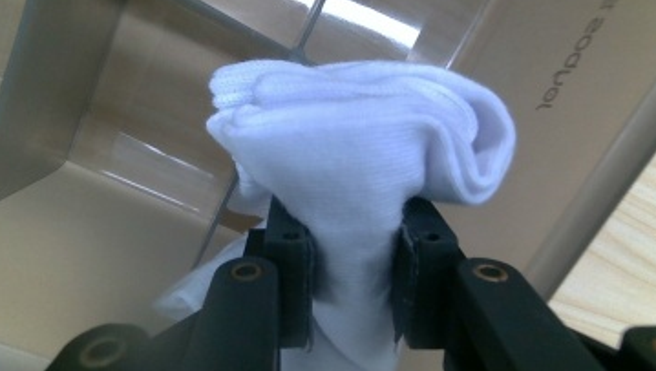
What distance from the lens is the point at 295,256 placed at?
0.072m

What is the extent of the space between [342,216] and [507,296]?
0.105 ft

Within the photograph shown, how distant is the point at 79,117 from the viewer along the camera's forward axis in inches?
5.37

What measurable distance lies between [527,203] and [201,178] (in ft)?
0.361

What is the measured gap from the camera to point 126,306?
0.528 ft

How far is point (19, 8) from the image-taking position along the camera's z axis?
126 millimetres

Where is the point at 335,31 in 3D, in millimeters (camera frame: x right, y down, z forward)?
(2, -54, 140)

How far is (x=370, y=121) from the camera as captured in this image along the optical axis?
0.075m

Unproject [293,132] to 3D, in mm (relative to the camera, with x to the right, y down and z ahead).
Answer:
(-7, -10, 74)

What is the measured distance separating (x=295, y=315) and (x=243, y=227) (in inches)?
3.39

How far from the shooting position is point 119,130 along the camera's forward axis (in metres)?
0.141

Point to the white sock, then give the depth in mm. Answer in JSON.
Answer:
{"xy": [359, 148], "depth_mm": 75}

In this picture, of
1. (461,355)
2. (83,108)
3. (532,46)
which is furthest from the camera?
(83,108)

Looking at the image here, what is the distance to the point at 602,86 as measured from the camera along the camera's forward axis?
0.085 metres

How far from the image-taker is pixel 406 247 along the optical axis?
0.251ft

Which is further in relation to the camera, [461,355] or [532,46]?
[532,46]

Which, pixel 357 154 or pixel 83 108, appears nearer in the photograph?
pixel 357 154

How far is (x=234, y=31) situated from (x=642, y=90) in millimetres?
114
